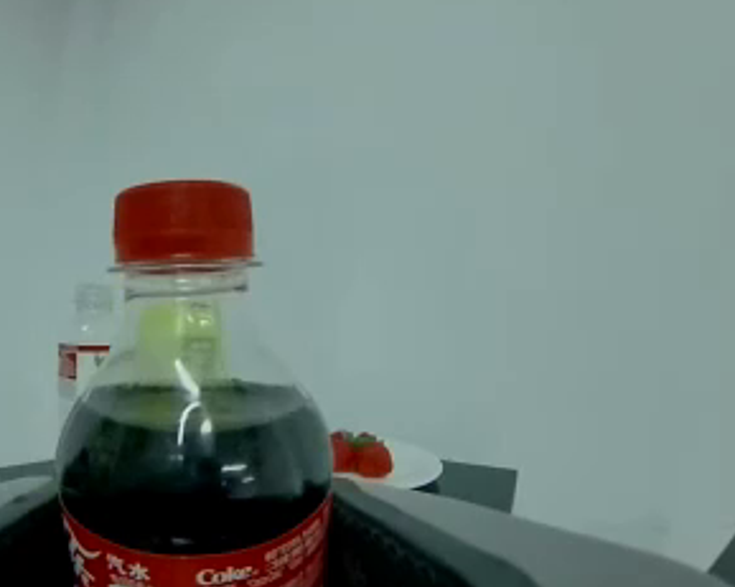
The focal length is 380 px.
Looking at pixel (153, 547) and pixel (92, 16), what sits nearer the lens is pixel (153, 547).
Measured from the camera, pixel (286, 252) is 22.6 inches away.
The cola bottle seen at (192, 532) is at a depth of 2.5 inches.
